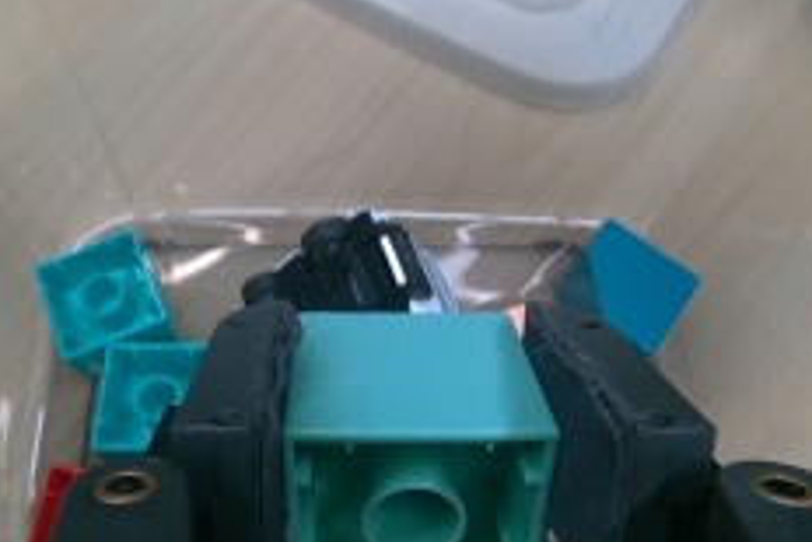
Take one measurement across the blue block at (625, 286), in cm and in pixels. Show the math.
Actual size ≈ 3.0 cm
Edges: (586, 258), (675, 321)
Size in pixels = √((675 - 586)² + (321 - 258)²) = 109 px
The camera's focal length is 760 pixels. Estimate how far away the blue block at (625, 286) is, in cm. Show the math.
Depth = focal length · actual size / size in pixels = 760 · 3.0 / 109 = 20.9 cm
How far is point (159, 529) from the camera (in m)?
0.064
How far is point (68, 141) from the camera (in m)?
0.276
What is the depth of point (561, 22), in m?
0.293
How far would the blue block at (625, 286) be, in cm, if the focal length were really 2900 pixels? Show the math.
Depth = focal length · actual size / size in pixels = 2900 · 3.0 / 109 = 79.8 cm
